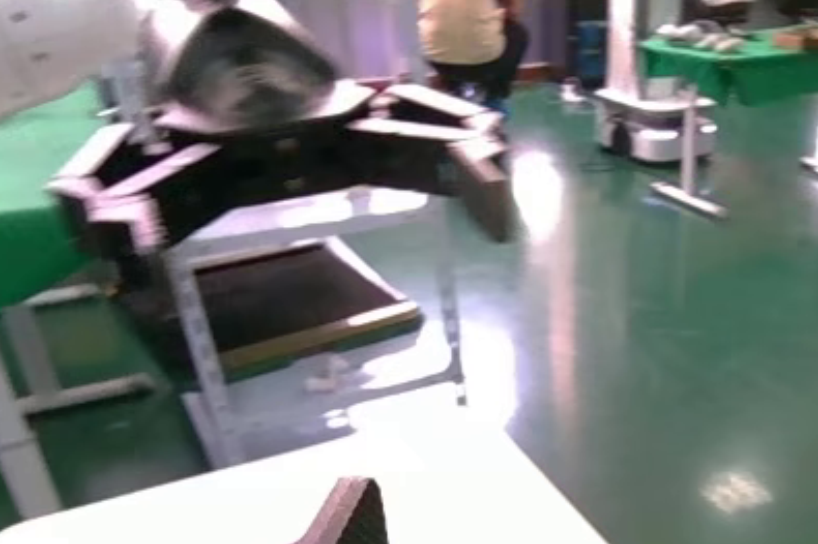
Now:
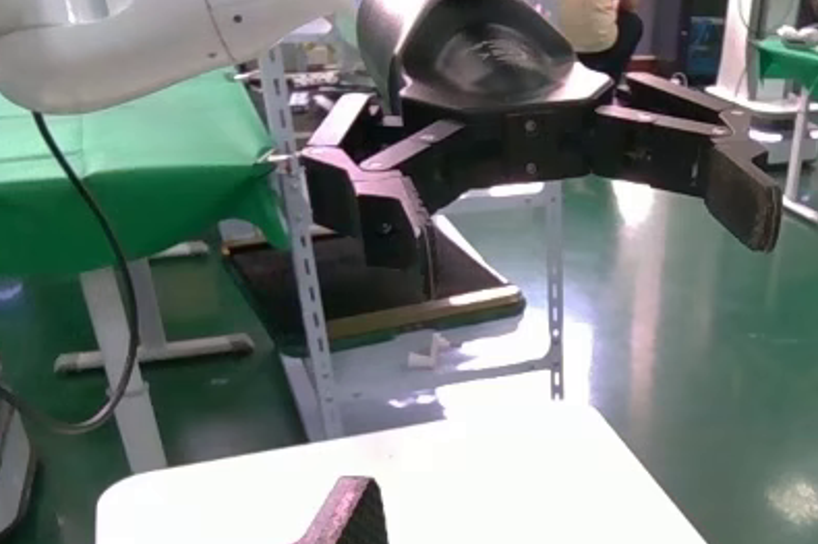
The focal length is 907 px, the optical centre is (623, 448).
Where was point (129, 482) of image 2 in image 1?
[15, 530]
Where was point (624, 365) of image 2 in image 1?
[539, 371]
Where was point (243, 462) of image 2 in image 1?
[142, 497]
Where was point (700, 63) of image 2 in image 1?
[591, 66]
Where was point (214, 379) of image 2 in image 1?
[114, 423]
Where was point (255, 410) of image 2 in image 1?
[160, 450]
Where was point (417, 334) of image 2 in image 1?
[315, 358]
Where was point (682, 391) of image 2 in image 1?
[597, 393]
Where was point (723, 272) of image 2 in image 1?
[631, 271]
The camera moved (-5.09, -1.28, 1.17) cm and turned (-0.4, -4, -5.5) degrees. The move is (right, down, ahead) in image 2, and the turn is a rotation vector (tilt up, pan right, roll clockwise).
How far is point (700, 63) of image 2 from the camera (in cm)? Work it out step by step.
Same point in image 1: (591, 66)
Lens distortion: small
Without the rotation = (591, 66) rotated by (0.4, 4, 5.5) degrees = (691, 60)
Disparity in x = 691 − 700 = -9 px, too small to triangulate
Depth by eye ≈ 626.0 cm
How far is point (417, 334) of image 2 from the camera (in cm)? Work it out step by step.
Same point in image 1: (315, 358)
Lens distortion: small
Without the rotation = (315, 358) rotated by (0.4, 4, 5.5) degrees = (394, 328)
Disparity in x = 394 − 417 = -23 px
Pixels from centre = 394 − 623 = -229 px
Depth = (focal length × move right − pixels from centre × move ahead) / disparity = (907 × (-5.09) − (-229) × 1.17) / (-23) = (-4616.63 − (-267.93)) / (-23) = -4348.7 / (-23) = 189.1 cm
